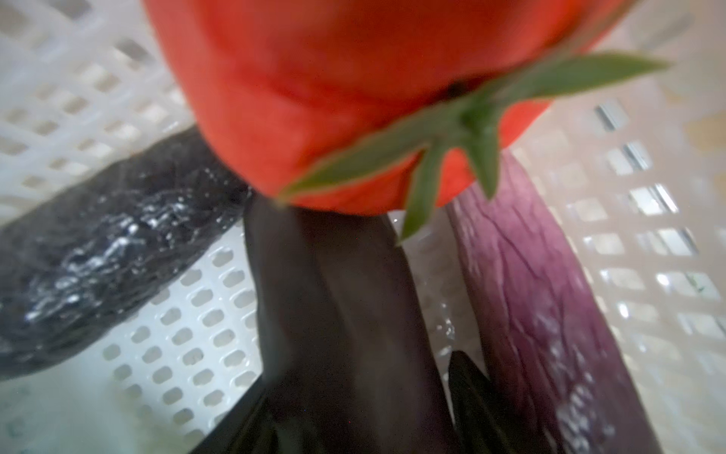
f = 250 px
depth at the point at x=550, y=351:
6.4 cm
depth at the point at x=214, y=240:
8.4 cm
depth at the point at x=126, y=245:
7.0 cm
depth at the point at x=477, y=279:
7.3 cm
